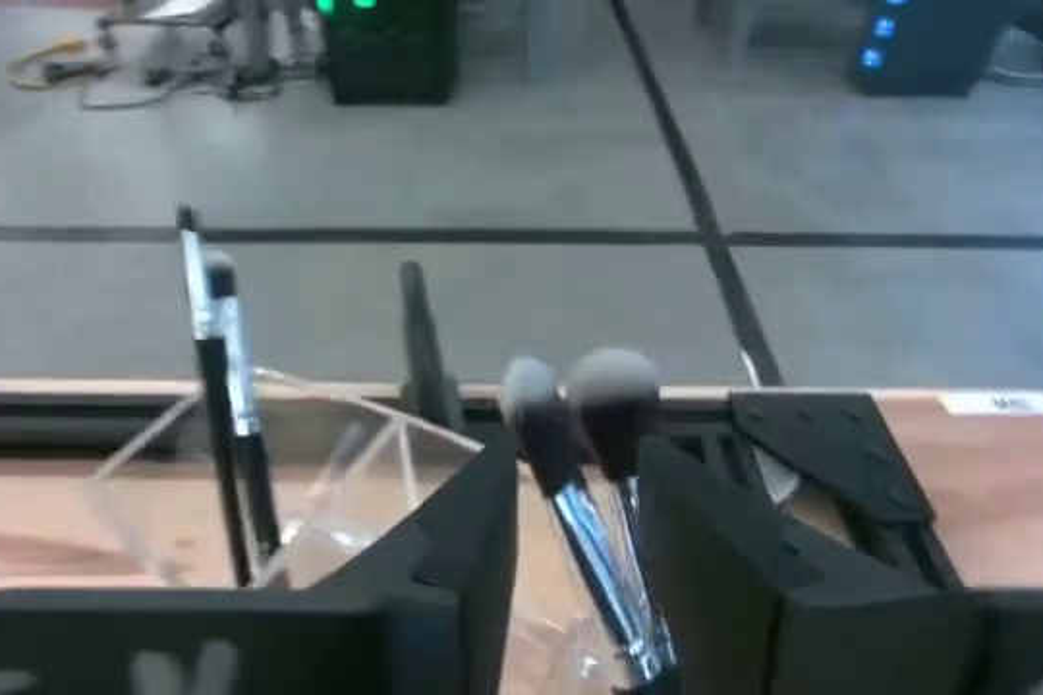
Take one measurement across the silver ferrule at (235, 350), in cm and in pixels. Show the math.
Actual size ≈ 4.0 cm
Edge pixels: (228, 297), (247, 433)
Size in the image = √((247 − 228)² + (433 − 297)²) = 137 px
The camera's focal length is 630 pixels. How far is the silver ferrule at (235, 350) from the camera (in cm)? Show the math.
Distance = focal length × actual size / size in the image = 630 × 4.0 / 137 = 18.4 cm
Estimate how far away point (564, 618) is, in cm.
21.1
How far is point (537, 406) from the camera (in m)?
0.13
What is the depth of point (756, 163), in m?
2.20
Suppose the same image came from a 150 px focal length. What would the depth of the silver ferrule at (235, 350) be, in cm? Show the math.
Distance = focal length × actual size / size in the image = 150 × 4.0 / 137 = 4.4 cm
